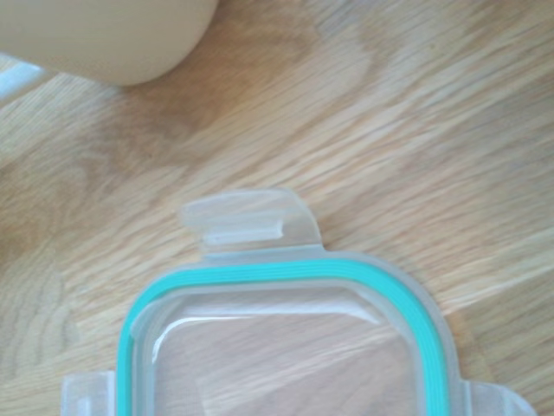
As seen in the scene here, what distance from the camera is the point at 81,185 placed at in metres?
0.236

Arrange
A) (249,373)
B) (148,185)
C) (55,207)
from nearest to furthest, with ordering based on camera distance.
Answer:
(249,373) < (148,185) < (55,207)

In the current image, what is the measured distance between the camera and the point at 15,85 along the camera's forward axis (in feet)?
0.675

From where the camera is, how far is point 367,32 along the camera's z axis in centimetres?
18.2

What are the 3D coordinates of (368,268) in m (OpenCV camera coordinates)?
(0.027, 0.018, 0.168)

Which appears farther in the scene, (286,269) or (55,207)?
(55,207)

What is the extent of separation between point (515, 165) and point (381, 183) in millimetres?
41

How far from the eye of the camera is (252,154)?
19.8 cm

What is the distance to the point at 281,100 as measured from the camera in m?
0.194

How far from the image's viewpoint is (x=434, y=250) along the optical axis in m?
0.164

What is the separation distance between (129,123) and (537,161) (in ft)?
0.531

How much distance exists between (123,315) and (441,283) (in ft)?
0.425

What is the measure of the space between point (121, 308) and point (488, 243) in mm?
146

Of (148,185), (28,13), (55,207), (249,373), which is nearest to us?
(28,13)

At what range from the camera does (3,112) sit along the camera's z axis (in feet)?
0.870

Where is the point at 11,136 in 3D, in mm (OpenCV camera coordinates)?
(-136, -37, 261)

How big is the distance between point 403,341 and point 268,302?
1.95 inches

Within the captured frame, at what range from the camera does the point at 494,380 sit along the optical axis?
0.152 metres

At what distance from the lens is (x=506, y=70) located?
0.526 ft

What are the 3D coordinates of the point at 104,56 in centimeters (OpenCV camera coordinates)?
(-6.6, -5.7, 19.2)

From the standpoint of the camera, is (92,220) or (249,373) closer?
(249,373)

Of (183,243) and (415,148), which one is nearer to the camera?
(415,148)

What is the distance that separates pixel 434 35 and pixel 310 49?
0.045 metres
